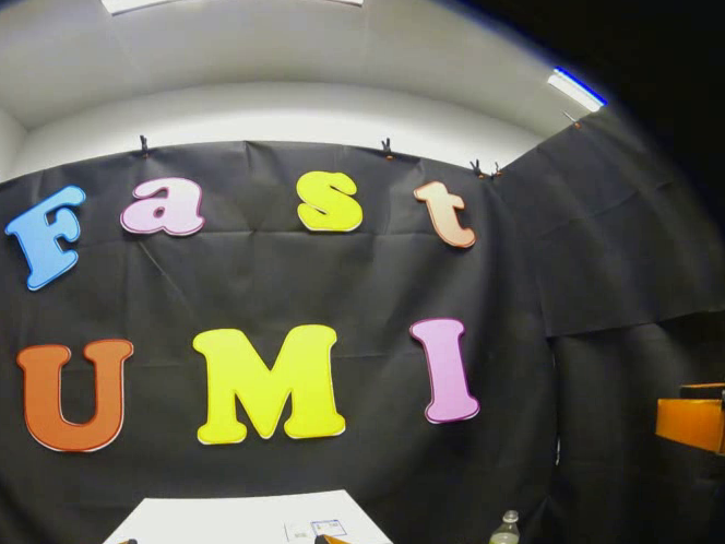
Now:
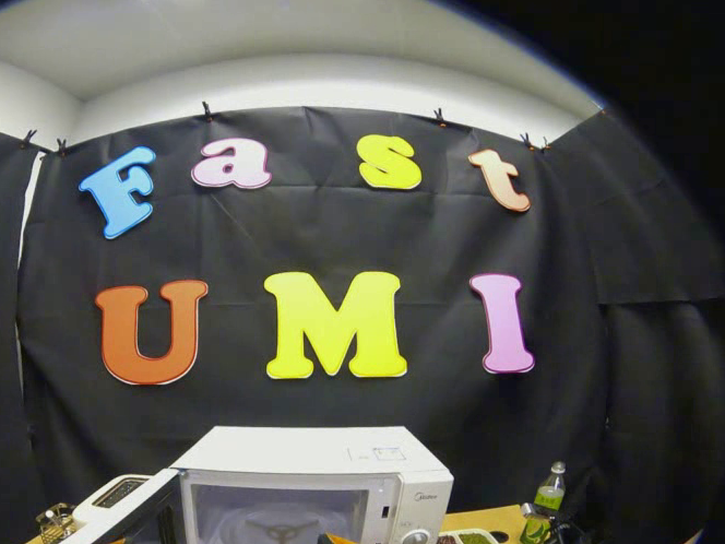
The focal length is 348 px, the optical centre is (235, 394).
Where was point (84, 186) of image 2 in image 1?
[10, 229]
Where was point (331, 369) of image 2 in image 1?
[265, 432]
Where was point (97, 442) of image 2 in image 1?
[27, 509]
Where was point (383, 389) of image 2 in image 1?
[321, 449]
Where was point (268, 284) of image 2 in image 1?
[196, 343]
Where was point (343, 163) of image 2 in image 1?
[281, 204]
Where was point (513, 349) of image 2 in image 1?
[457, 396]
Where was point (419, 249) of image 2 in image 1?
[357, 297]
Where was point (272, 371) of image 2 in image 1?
[203, 437]
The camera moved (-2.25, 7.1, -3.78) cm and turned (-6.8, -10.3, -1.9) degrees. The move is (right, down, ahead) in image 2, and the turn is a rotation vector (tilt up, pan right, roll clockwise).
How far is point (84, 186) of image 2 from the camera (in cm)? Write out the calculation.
Same point in image 1: (10, 229)
Lens distortion: too large to triangulate
Depth by eye ≈ 79.2 cm
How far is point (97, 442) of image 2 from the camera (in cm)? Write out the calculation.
Same point in image 1: (27, 509)
Lens distortion: too large to triangulate
Depth by eye ≈ 84.9 cm
